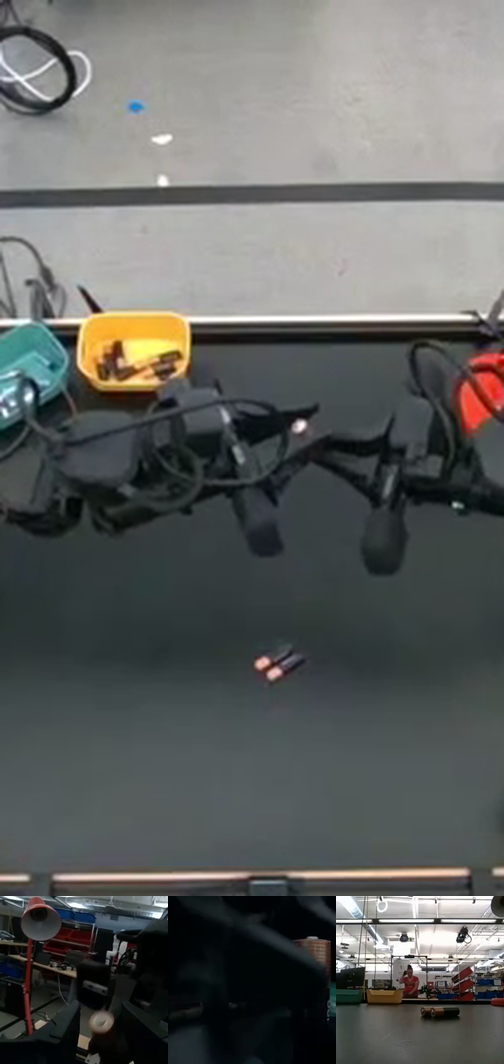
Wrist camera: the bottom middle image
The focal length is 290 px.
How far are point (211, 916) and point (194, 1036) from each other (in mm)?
558

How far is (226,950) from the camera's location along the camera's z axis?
10.0 centimetres

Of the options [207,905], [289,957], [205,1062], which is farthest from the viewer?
[205,1062]

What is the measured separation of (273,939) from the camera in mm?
89

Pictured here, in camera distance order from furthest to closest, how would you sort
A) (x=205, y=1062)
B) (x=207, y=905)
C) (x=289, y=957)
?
(x=205, y=1062) → (x=207, y=905) → (x=289, y=957)

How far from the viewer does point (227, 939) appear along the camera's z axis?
9.8 cm

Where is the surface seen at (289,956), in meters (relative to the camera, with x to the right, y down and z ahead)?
(0.011, -0.007, 0.085)

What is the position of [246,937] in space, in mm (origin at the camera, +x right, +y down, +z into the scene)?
(-2, -14, 93)

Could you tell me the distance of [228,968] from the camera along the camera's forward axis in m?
0.102

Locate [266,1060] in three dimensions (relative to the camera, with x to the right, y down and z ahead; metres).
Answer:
(0.004, 0.020, 0.070)

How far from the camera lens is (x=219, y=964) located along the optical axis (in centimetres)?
10.5

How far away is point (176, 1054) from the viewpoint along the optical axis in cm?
59.1

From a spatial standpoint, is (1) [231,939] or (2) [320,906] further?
(2) [320,906]

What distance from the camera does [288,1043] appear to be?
0.262ft

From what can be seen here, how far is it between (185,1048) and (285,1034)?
0.549 metres

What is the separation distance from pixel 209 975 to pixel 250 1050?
0.496 m

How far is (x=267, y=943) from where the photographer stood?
3.50 inches

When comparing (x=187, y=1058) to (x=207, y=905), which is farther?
(x=187, y=1058)

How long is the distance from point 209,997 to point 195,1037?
0.538 m

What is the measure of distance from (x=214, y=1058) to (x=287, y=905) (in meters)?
0.483

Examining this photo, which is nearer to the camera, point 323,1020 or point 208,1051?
point 323,1020

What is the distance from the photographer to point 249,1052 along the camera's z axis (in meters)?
0.582
